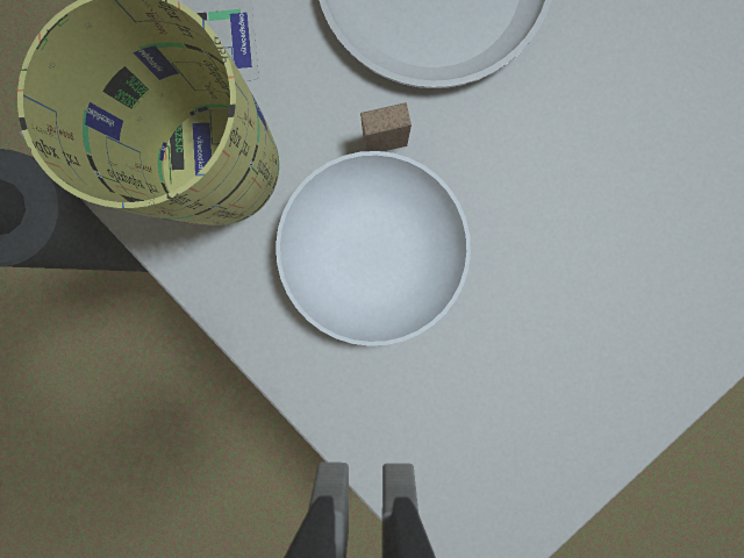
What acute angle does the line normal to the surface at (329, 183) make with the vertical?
62 deg
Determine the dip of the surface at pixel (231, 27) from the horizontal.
0 deg
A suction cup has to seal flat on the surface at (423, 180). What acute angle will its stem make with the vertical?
69 deg
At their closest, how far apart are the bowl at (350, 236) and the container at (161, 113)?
0.8 in
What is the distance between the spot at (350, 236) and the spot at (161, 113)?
6.5 in
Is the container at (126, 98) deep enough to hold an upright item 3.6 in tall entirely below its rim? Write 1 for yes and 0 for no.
1
